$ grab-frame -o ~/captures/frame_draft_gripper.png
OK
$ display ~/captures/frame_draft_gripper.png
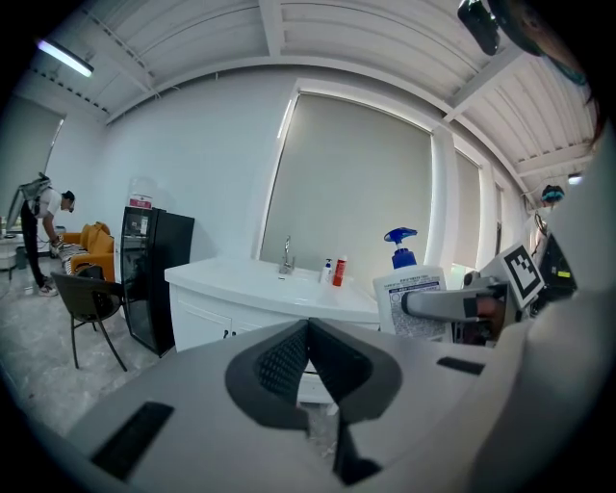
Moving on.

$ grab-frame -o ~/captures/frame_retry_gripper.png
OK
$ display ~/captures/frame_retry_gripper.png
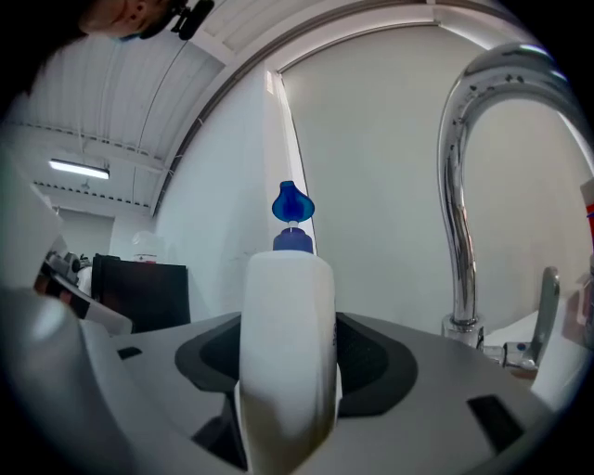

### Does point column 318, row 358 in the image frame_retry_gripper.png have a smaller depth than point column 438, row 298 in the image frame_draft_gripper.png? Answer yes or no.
Yes.

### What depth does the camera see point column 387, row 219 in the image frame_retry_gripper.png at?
30.2 centimetres.

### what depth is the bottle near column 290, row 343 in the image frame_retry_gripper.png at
7.1 centimetres.

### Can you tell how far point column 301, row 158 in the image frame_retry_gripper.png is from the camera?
47.5 centimetres.

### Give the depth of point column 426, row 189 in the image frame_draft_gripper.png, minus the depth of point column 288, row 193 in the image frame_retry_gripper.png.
111.9 centimetres.

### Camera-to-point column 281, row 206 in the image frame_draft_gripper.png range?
115.1 centimetres.

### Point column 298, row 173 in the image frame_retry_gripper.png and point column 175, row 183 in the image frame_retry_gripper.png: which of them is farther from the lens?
Point column 175, row 183 in the image frame_retry_gripper.png.

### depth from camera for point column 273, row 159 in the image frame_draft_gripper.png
104.5 centimetres.

